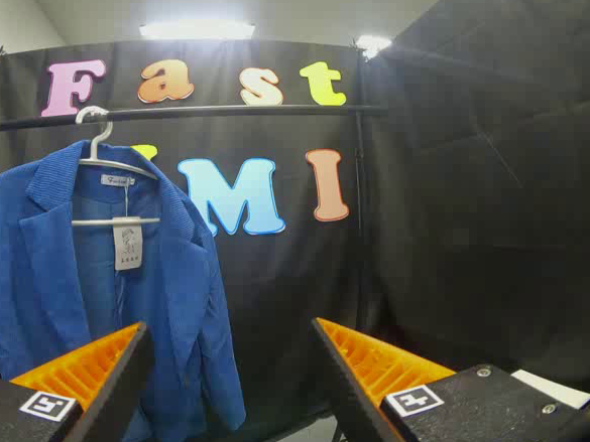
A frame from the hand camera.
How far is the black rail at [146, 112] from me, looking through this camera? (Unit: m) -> It's roughly 0.402 m from the lens.
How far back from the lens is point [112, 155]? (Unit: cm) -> I'd say 41.8 cm.
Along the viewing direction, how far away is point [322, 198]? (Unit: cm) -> That's 115.7 cm.
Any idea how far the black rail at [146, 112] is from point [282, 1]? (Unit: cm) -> Straight line: 278.3 cm.
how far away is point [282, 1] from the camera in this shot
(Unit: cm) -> The camera is 228.7 cm from point [282, 1].
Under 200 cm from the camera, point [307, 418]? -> yes
